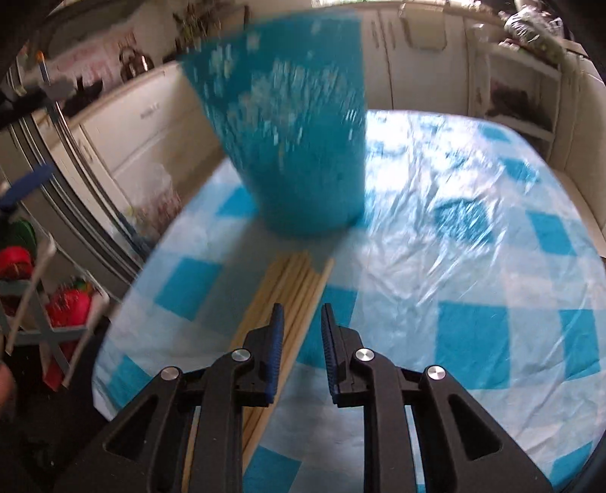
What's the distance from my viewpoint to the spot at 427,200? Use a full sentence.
The image puts the spot at 427,200 at a depth of 19.0 cm.
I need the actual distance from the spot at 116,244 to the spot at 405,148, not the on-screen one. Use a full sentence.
In the real scene, the spot at 116,244 and the spot at 405,148 are separated by 72.6 cm, point to point.
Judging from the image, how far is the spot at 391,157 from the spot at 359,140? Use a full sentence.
A string stretched from the spot at 391,157 to the spot at 359,140 would measure 13.0 cm.
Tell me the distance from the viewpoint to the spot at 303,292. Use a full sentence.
The spot at 303,292 sits 15.7 cm from the camera.
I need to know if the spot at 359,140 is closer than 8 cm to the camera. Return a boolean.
False
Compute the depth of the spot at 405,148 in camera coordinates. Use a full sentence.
The camera is separated from the spot at 405,148 by 25.3 cm.
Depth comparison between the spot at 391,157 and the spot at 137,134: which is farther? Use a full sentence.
Comparing the spot at 137,134 and the spot at 391,157, the more distant object is the spot at 137,134.
